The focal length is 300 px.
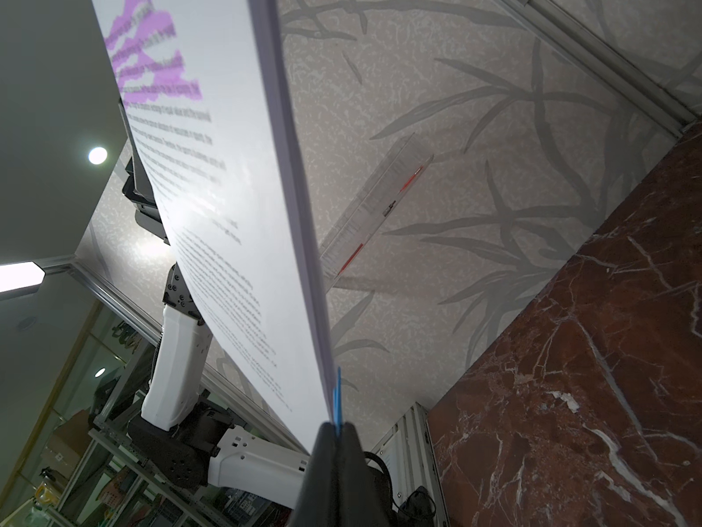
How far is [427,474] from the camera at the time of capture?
543 mm

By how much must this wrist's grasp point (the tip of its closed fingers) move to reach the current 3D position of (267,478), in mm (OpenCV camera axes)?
(-112, 226, 309)

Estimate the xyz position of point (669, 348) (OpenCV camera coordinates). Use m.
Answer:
(0.349, 0.086, 0.345)

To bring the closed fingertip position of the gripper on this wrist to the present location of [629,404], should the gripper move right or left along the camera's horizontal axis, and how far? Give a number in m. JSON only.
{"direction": "right", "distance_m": 0.310}

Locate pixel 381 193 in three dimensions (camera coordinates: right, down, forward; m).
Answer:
(0.063, -0.138, 0.630)

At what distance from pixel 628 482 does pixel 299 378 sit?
0.38 meters

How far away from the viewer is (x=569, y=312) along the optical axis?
500 millimetres

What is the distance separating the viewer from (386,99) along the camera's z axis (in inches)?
25.15

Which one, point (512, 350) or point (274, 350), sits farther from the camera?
point (512, 350)

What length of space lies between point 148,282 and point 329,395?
2.803ft

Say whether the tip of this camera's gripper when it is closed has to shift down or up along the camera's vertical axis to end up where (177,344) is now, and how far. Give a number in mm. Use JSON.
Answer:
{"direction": "down", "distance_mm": 43}

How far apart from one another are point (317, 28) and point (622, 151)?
0.66 meters

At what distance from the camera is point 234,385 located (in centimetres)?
78.7

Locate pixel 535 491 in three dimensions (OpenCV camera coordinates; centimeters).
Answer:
(22.1, 25.5, 36.7)

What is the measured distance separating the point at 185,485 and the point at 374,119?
0.69 meters

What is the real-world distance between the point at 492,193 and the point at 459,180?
0.241 feet

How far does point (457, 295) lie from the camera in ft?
2.27

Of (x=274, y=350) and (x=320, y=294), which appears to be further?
(x=274, y=350)

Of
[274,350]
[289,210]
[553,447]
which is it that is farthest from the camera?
[553,447]

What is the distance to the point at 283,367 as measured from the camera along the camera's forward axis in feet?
0.39

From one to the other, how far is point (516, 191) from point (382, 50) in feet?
1.28

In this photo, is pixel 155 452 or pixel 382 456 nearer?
pixel 155 452

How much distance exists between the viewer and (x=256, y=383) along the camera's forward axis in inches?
6.26

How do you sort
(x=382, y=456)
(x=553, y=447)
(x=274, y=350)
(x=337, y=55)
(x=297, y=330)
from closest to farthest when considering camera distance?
(x=297, y=330) → (x=274, y=350) → (x=553, y=447) → (x=337, y=55) → (x=382, y=456)

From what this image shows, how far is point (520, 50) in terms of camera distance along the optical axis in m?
0.60

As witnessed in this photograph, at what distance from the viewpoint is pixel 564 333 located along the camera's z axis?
1.584 feet

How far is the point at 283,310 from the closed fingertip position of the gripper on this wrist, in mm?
41
